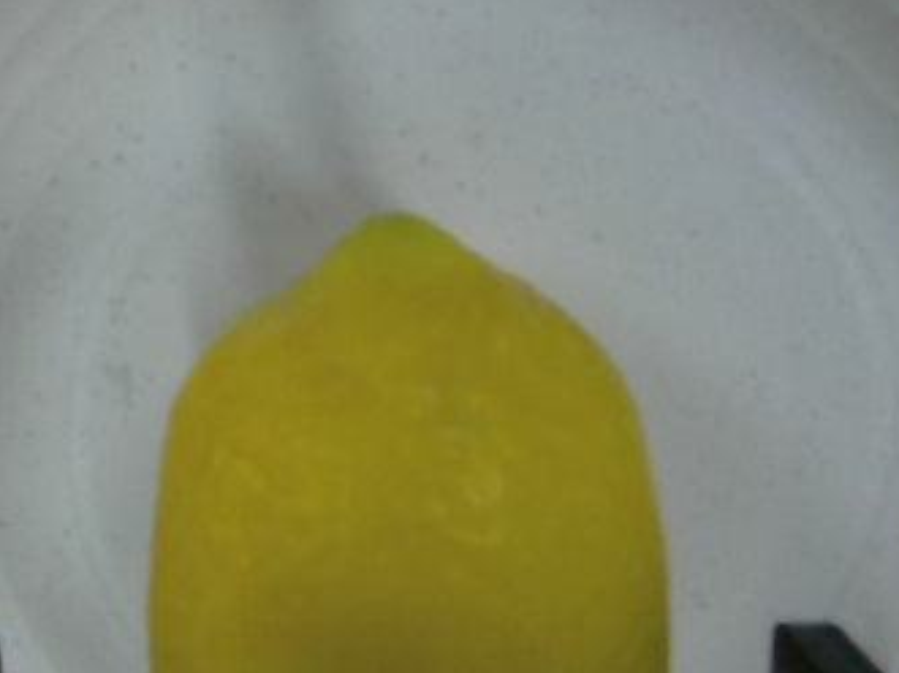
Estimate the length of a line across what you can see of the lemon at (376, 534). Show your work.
Physical size ≈ 5.3 cm
Edges: (156, 534), (661, 534)
Size in the image = 661 − 156 = 505 px
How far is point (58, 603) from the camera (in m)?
0.185
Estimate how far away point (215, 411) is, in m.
0.134
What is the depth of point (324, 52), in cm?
16.6
